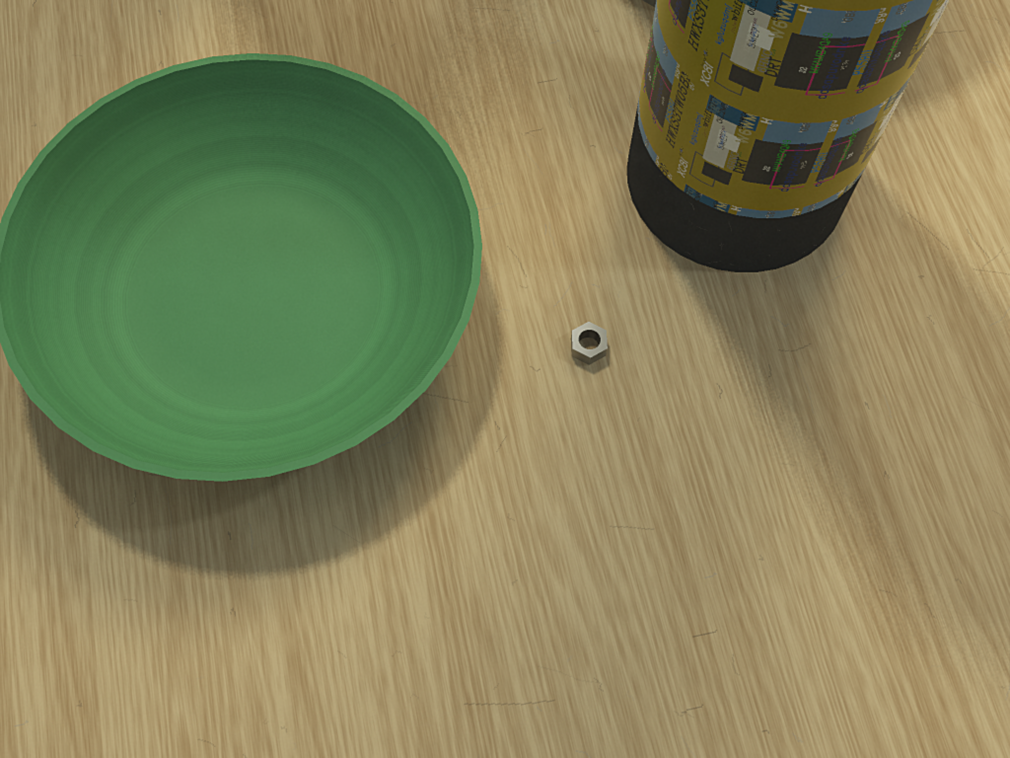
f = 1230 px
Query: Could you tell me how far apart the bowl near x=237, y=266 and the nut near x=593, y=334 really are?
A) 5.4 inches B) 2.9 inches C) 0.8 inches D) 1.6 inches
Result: A) 5.4 inches
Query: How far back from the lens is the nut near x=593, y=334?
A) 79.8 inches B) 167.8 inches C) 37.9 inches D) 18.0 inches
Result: D) 18.0 inches
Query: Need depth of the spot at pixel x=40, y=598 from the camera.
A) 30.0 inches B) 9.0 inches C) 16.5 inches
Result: C) 16.5 inches
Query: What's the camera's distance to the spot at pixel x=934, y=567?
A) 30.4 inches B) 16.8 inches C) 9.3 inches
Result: B) 16.8 inches
